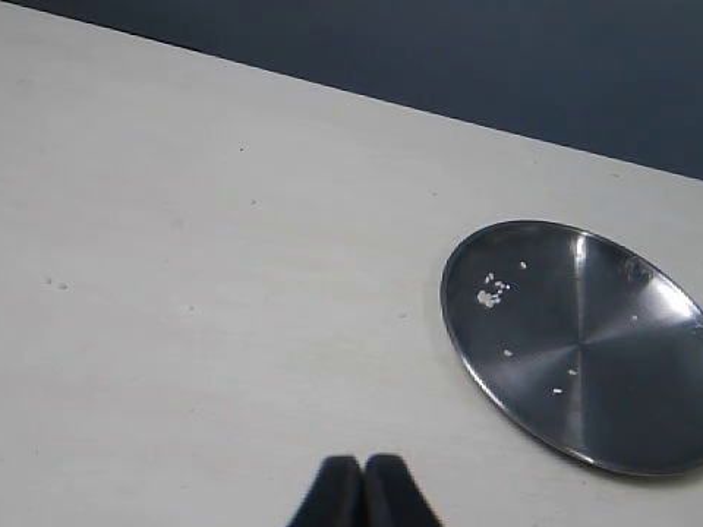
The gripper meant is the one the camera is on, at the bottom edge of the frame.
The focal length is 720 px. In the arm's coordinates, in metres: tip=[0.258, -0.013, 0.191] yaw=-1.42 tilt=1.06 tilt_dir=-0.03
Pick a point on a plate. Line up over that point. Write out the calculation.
Plate: pixel (590, 347)
Going straight down, the gripper lands: below the picture
Gap right in the picture ≈ 0.218 m
Gap up in the picture ≈ 0.221 m
Picture right, in the arm's axes = (cos(yaw), sin(yaw)) = (cos(-1.42), sin(-1.42)) = (0.150, -0.989)
Picture up, in the arm's axes = (-sin(yaw), cos(yaw)) = (0.989, 0.150)
Move = gap right × picture right + gap up × picture up = 0.218 × (0.150, -0.989) + 0.221 × (0.989, 0.150) = (0.251, -0.182) m
Target = tip + move = (0.258, -0.013) + (0.251, -0.182) = (0.509, -0.195) m
Length of the move = √(0.251² + (-0.182)²) = 0.310 m
Lined up before moving (within 0.02 m)? 0.310 ≥ 0.02, so no
